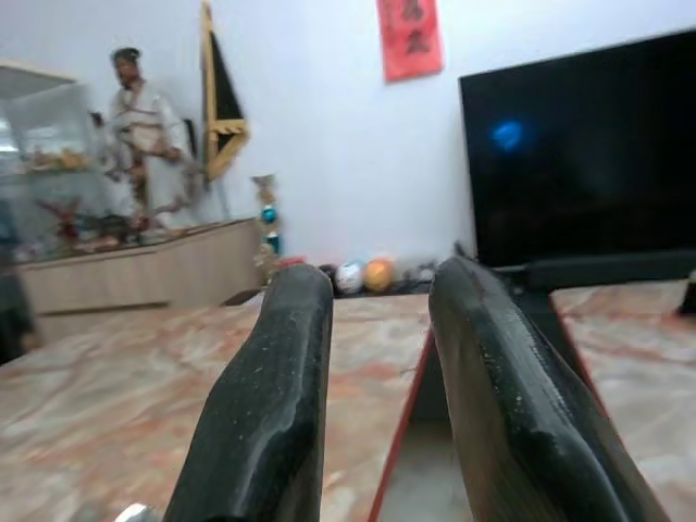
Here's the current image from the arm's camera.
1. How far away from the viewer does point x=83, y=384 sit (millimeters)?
759
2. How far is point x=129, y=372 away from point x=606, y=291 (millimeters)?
872
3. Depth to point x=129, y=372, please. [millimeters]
774
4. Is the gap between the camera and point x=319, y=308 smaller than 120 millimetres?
yep
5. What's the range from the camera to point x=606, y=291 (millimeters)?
796
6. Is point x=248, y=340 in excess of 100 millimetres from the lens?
nope
